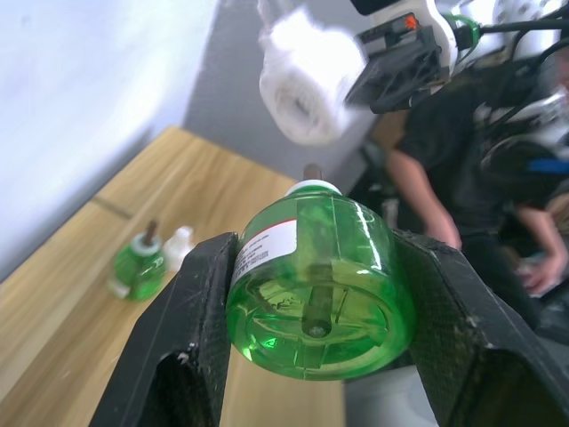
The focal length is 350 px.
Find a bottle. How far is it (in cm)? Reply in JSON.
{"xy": [318, 309], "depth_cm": 7.5}
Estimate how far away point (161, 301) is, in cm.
6.8
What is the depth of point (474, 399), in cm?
6.1
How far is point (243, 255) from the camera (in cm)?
8.2
